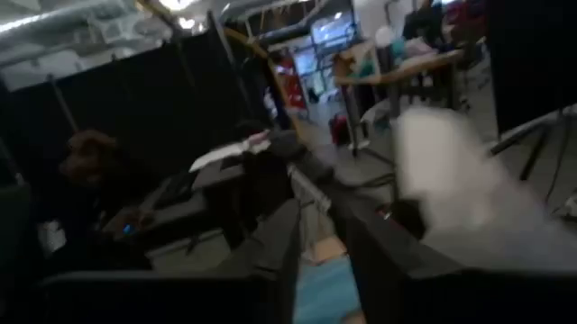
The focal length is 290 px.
From the camera, how far is pixel (35, 112), in cm? Reply in plain English.
Answer: 232 centimetres.
Please estimate how far pixel (35, 112) lies from pixel (3, 22). Report lengths in cm. Reply in plain English.
Answer: The distance is about 199 centimetres.
For this image, is the camera closer to pixel (123, 68) or not, when compared with pixel (3, 22)?
Answer: Yes
